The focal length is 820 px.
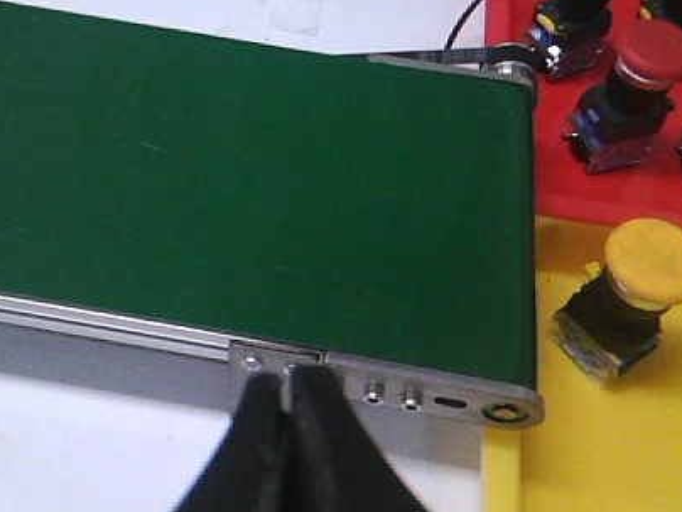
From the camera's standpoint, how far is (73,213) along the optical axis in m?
0.319

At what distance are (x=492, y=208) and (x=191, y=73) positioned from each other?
145 millimetres

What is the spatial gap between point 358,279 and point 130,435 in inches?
4.70

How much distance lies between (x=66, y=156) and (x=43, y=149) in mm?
11

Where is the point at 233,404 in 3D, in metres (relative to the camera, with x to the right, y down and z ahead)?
(-0.044, 0.061, 0.343)

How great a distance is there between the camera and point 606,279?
13.15 inches

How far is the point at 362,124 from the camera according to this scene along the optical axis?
0.358 meters

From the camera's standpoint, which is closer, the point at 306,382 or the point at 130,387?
the point at 306,382

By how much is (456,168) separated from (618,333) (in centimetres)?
9.5

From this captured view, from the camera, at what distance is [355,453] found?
0.090 meters

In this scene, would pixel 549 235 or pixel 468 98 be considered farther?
pixel 549 235

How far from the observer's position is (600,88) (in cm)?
42.0

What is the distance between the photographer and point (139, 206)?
32.4 cm

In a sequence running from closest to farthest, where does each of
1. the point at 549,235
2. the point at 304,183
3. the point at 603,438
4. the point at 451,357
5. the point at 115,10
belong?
1. the point at 451,357
2. the point at 304,183
3. the point at 603,438
4. the point at 549,235
5. the point at 115,10

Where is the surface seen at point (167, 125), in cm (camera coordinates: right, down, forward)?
(-7.4, -5.6, 34.7)

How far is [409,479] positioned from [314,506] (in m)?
0.274

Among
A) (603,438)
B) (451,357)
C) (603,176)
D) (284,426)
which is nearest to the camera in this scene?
(284,426)

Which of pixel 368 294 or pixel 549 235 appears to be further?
pixel 549 235

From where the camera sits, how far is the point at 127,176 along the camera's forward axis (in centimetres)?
33.1

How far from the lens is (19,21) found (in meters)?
0.371

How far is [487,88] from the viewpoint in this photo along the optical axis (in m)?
0.375

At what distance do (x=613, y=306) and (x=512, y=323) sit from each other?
0.178 feet

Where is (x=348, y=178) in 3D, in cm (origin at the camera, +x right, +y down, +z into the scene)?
(0.3, -3.2, 34.1)
